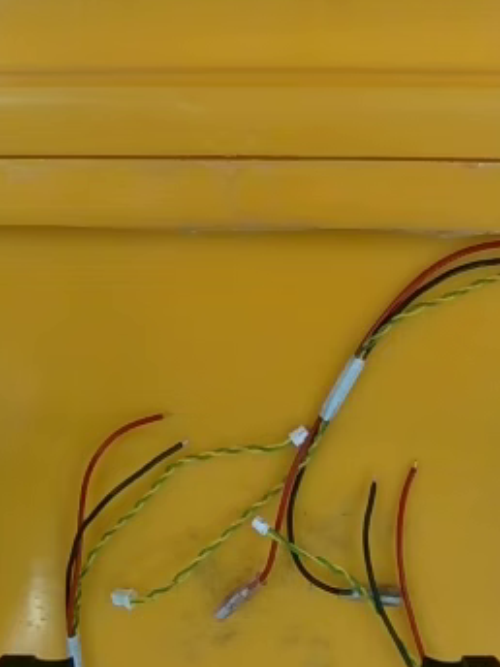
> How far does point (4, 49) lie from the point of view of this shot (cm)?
22 cm
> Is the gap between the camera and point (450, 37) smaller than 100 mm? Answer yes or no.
no
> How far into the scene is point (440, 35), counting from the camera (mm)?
215 mm
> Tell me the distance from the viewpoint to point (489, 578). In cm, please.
27 cm
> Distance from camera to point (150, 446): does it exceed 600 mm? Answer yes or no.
no
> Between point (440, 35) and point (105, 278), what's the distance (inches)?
5 in
